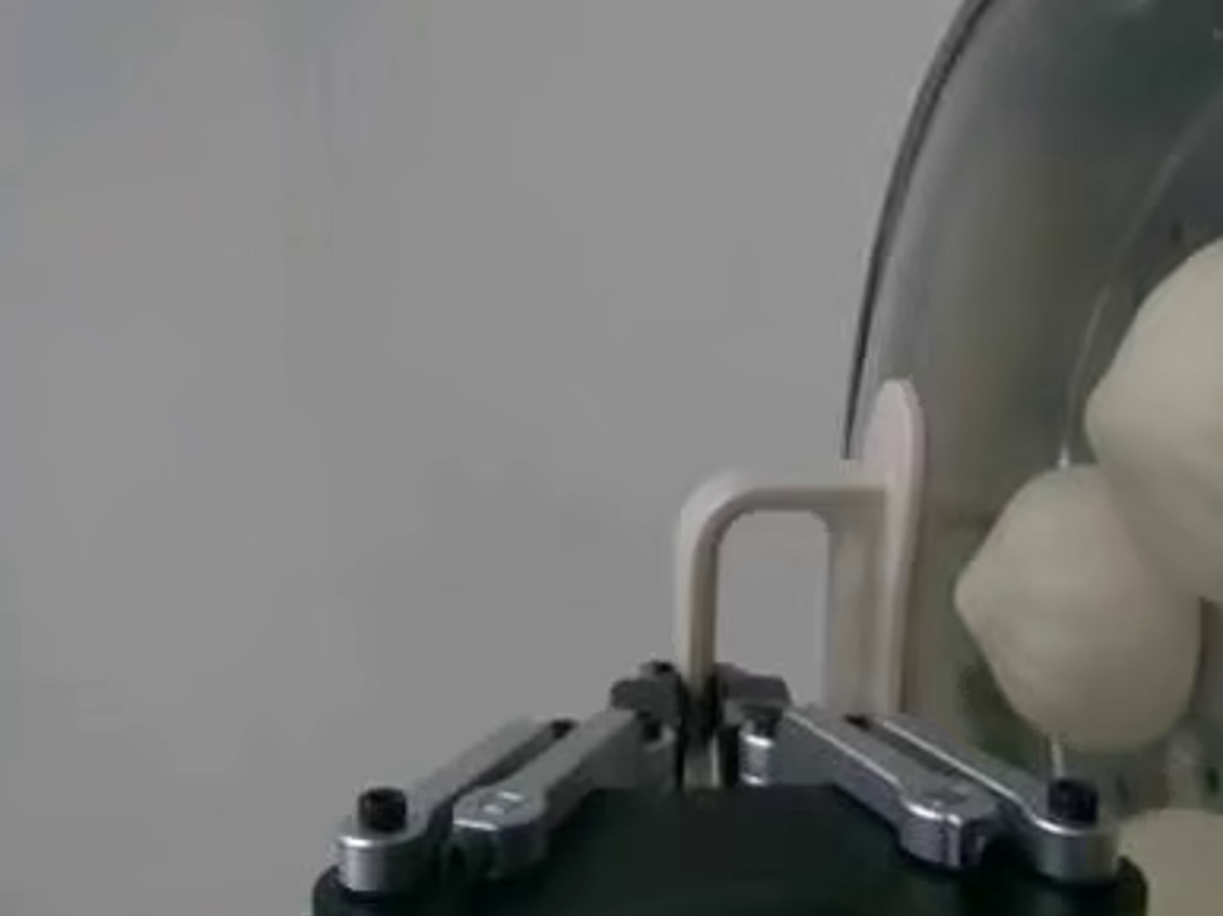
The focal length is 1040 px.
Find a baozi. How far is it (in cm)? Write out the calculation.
Position in the image: (1085, 625)
Edge pixels: (1003, 518), (1162, 731)
Apparent size = √((1162 − 1003)² + (731 − 518)²) = 266 px
True size ≈ 6.6 cm
Depth = focal length × true size ÷ apparent size = 1040 × 6.6 ÷ 266 = 25.8 cm
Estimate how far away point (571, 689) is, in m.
0.58
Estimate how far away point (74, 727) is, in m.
0.59
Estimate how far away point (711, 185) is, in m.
0.53
